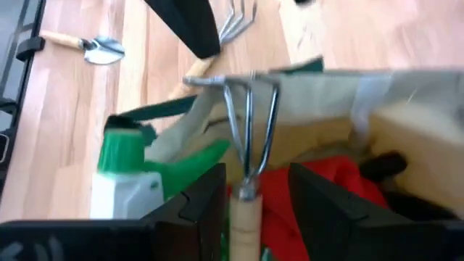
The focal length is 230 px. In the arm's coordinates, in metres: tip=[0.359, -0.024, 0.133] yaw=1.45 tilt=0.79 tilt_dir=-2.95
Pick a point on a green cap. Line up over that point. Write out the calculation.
Green cap: pixel (121, 159)
Going straight down, the gripper lands at: (257, 173)
Error right in the image ≈ -0.043 m
Error up in the image ≈ 0.000 m
Image right, in the arm's axes = (cos(yaw), sin(yaw)) = (cos(1.45), sin(1.45)) = (0.121, 0.993)
Image up, in the arm's axes = (-sin(yaw), cos(yaw)) = (-0.993, 0.121)
Move = error right × image right + error up × image up = -0.043 × (0.121, 0.993) + 0.000 × (-0.993, 0.121) = (-0.005, -0.043) m
Goal = tip + move = (0.359, -0.024) + (-0.005, -0.043) = (0.354, -0.067) m
Length of the move = √((-0.005)² + (-0.043)²) = 0.043 m
Lined up to begin with (within 0.02 m)? 0.043 ≥ 0.02, so no
